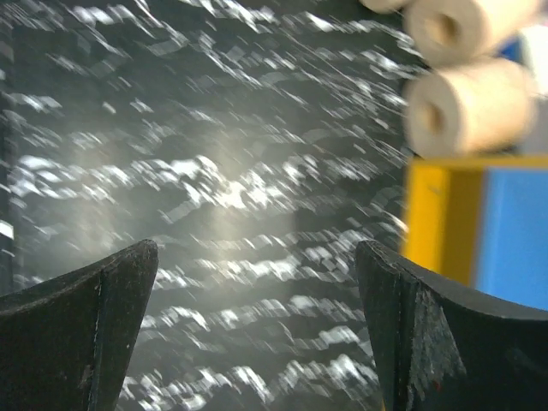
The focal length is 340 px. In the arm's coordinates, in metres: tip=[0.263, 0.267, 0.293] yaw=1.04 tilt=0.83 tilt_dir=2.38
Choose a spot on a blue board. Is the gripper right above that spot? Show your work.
Blue board: at (512, 250)
Where the gripper would land: (206, 204)
Gap right in the picture: about 0.321 m
Gap up in the picture: about -0.045 m
Picture right, in the arm's axes = (cos(yaw), sin(yaw)) = (cos(1.04), sin(1.04)) = (0.506, 0.862)
Picture up, in the arm's axes = (-sin(yaw), cos(yaw)) = (-0.862, 0.506)
Move = gap right * picture right + gap up * picture up = 0.321 * (0.506, 0.862) + (-0.045) * (-0.862, 0.506) = (0.201, 0.254) m
New position = tip + move = (0.263, 0.267) + (0.201, 0.254) = (0.464, 0.521) m
Length of the move = sqrt(0.201^2 + 0.254^2) = 0.324 m
Lined up (within 0.02 m)? 0.324 >= 0.02, so no
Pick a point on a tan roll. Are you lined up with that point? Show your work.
Tan roll: at (471, 109)
Where the gripper would land: (206, 204)
Gap right in the picture: about 0.288 m
Gap up in the picture: about 0.114 m
Picture right, in the arm's axes = (cos(yaw), sin(yaw)) = (cos(1.04), sin(1.04)) = (0.506, 0.862)
Picture up, in the arm's axes = (-sin(yaw), cos(yaw)) = (-0.862, 0.506)
Move = gap right * picture right + gap up * picture up = 0.288 * (0.506, 0.862) + 0.114 * (-0.862, 0.506) = (0.047, 0.306) m
New position = tip + move = (0.263, 0.267) + (0.047, 0.306) = (0.310, 0.573) m
Length of the move = sqrt(0.047^2 + 0.306^2) = 0.310 m
Lined up (within 0.02 m)? 0.310 >= 0.02, so no
